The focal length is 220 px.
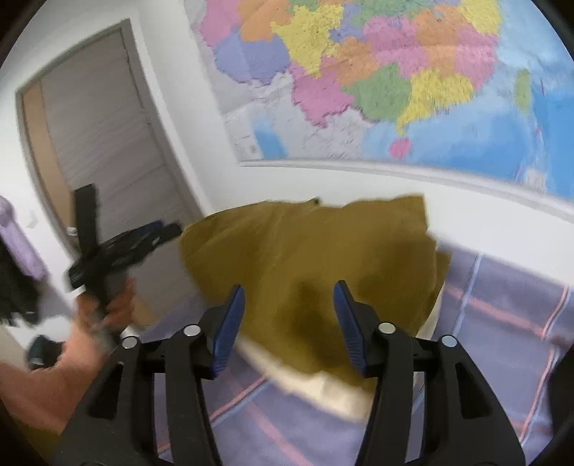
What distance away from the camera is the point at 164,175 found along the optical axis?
108.3 centimetres

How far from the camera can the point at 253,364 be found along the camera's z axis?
26.7 centimetres

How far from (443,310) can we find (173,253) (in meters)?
1.32

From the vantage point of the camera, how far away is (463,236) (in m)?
0.21

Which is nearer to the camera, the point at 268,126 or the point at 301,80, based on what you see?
the point at 301,80

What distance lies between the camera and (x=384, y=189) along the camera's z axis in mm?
278

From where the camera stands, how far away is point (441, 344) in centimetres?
5.9

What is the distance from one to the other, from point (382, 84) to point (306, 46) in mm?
119

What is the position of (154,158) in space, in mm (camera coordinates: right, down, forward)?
(-735, -427, 1015)

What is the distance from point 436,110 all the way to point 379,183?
0.14 metres

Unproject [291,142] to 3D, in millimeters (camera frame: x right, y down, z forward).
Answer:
(9, -164, 368)

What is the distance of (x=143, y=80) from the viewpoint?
2.619 feet

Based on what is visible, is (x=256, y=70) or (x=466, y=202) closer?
(x=466, y=202)

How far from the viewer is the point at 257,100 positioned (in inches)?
14.24

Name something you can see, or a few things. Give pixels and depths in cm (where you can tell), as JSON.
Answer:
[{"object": "pillow", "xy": [323, 391]}, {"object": "purple plaid bedsheet", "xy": [502, 305]}, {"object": "grey door", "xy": [108, 143], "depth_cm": 83.6}]

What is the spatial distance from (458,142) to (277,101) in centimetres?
28.6

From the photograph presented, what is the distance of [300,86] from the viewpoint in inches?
10.67

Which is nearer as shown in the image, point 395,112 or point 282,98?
point 395,112
